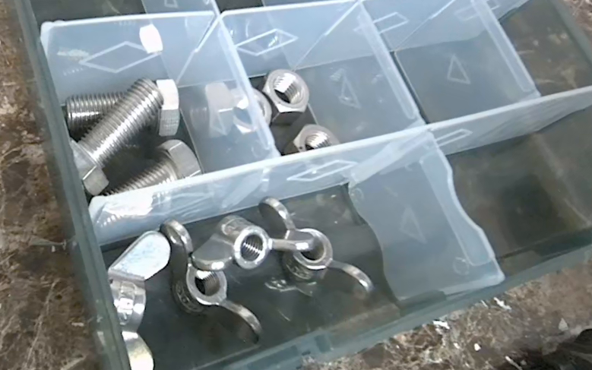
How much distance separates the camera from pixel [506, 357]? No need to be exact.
30 cm
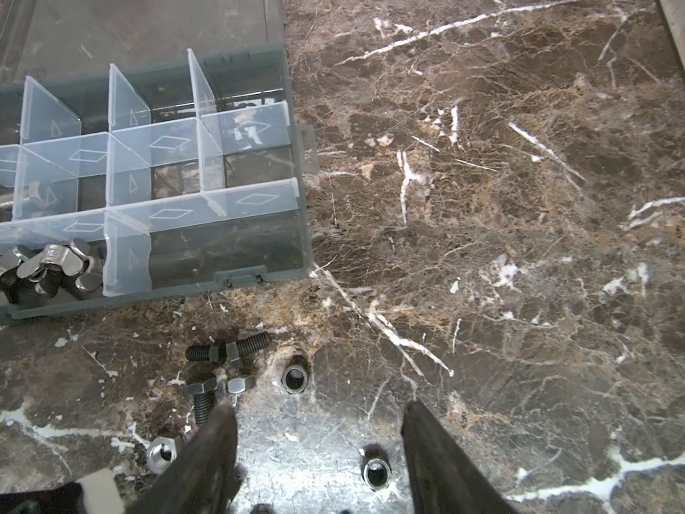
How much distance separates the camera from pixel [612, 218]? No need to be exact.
28 cm
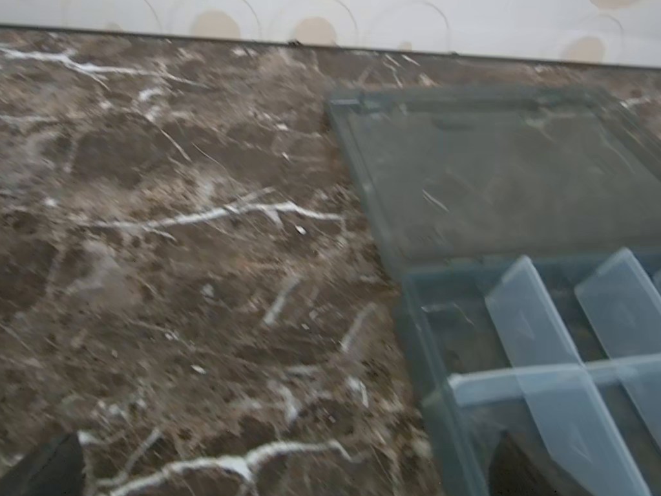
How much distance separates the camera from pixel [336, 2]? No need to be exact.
46 cm
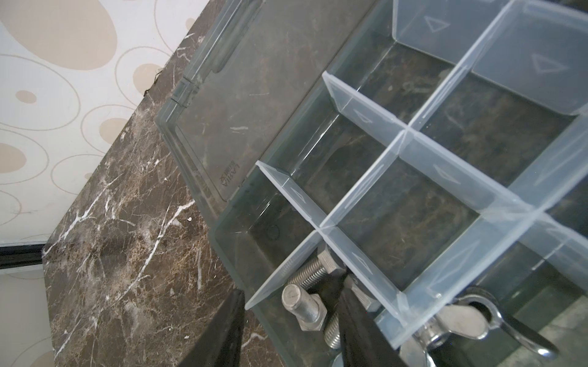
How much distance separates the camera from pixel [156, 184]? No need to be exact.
29 cm
